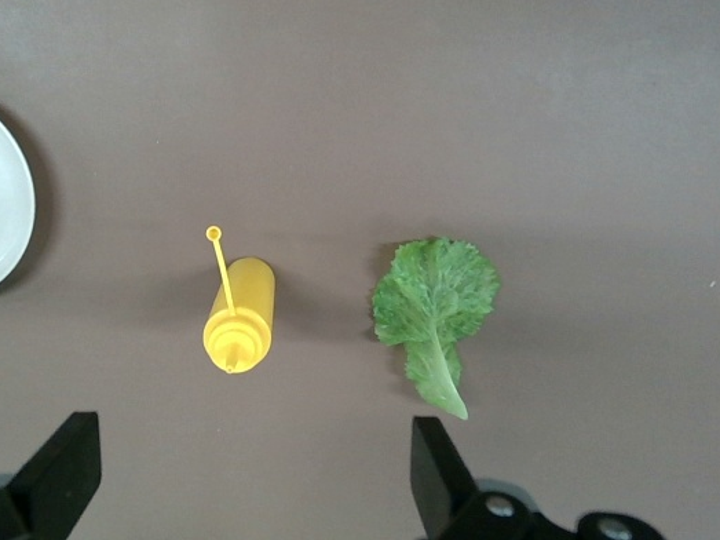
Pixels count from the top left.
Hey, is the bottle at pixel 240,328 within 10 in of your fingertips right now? yes
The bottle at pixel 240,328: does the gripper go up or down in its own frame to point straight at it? Down.
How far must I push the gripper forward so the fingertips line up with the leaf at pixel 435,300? 329 mm.
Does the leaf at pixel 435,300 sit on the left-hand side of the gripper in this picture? no
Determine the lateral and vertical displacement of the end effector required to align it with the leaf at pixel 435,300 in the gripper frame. 144 mm to the right, then 41 mm down.
